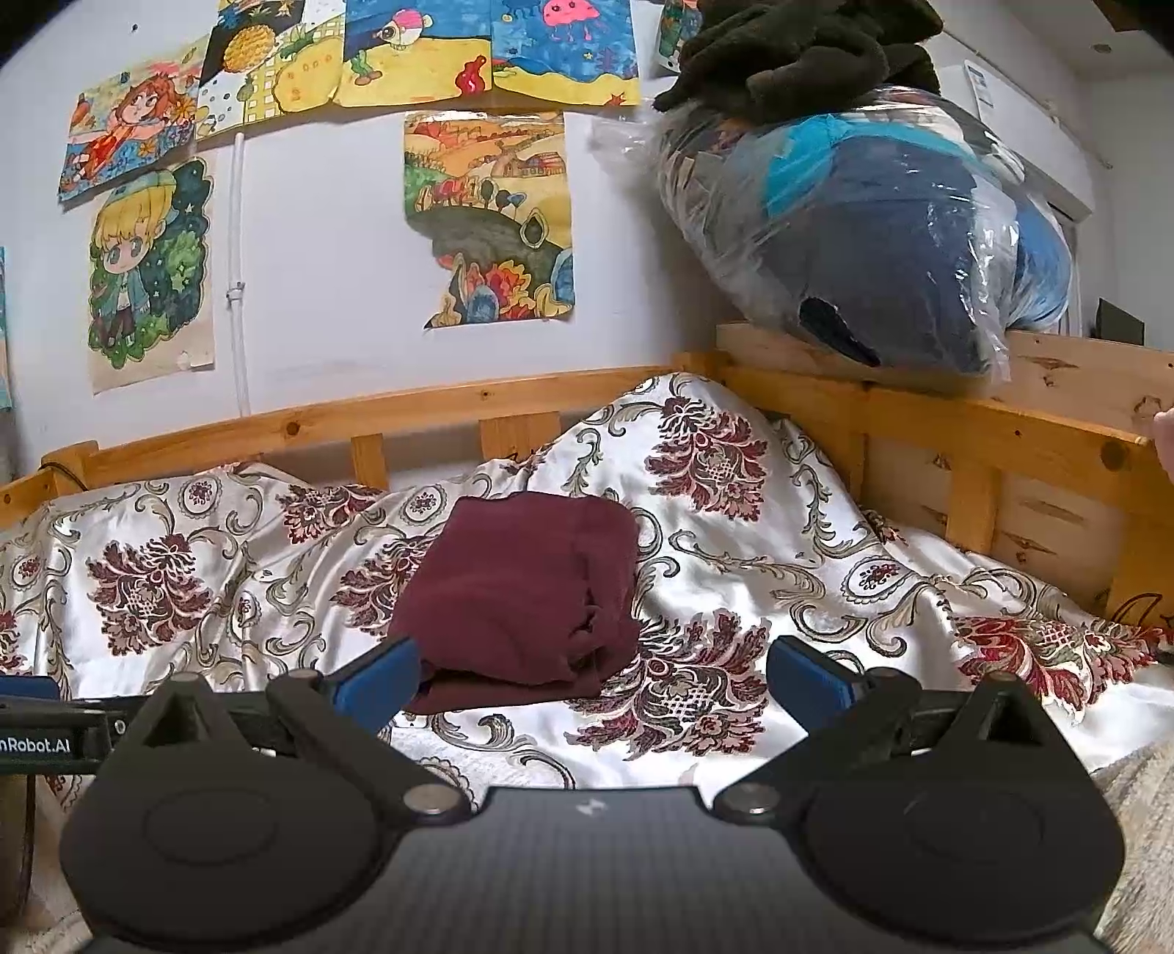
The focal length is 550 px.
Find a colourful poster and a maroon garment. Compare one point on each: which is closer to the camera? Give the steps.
Colourful poster: pixel (486, 194), depth ≈ 72.9 cm
Maroon garment: pixel (515, 610), depth ≈ 39.8 cm
Comparison: 39.8 < 72.9
Closer: maroon garment
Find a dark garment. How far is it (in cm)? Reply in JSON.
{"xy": [764, 61], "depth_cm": 48.3}
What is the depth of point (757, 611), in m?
0.424
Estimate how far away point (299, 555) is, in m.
0.608
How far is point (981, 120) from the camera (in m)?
0.449
